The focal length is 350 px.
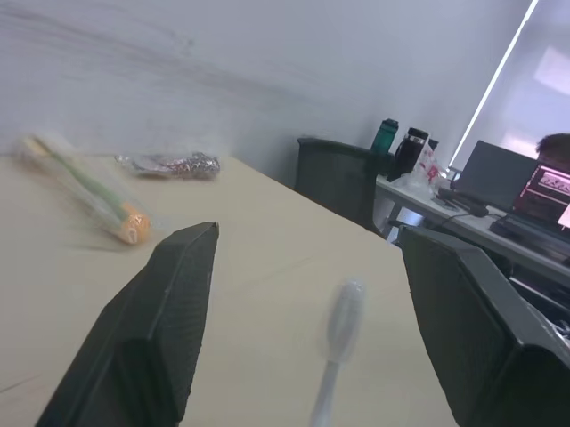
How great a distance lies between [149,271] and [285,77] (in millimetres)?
874

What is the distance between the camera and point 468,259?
0.240 ft

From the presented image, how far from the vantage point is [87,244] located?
15.09 inches

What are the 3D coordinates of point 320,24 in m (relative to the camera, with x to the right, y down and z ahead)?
(0.088, -0.477, 0.871)

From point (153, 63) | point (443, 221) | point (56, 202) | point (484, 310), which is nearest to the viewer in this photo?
point (484, 310)

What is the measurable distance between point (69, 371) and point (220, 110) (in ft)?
2.498

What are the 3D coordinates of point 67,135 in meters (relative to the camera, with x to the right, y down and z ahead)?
(-0.341, -0.124, 0.544)

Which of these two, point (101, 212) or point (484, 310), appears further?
point (101, 212)

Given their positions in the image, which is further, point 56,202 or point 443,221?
point 443,221

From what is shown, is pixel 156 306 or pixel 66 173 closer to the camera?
pixel 156 306

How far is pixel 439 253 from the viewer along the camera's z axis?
8.0cm

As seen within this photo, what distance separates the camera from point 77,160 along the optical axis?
54.8 cm

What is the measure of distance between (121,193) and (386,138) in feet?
3.638

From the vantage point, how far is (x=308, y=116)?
982mm

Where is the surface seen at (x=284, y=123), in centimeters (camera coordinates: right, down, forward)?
(-0.1, -24.3, 93.0)

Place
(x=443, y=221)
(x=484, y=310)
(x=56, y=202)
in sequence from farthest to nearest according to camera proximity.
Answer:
(x=443, y=221) > (x=56, y=202) > (x=484, y=310)

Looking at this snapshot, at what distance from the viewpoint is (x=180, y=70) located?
65.6 cm

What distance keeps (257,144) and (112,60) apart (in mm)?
404

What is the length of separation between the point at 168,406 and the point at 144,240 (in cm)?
37.8

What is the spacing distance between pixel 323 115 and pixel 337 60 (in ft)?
0.493

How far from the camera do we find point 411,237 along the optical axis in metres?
0.093

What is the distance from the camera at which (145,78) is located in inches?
24.09

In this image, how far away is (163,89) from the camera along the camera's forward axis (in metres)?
0.645
